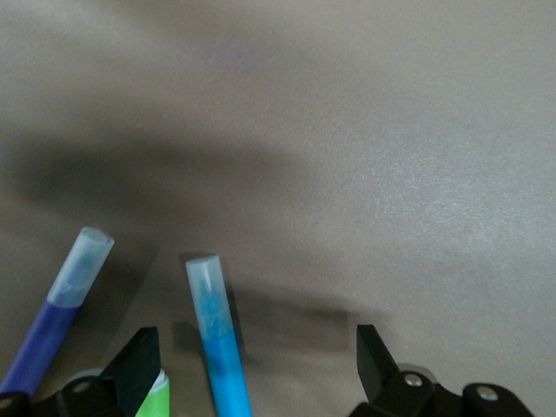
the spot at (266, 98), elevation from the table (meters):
0.000
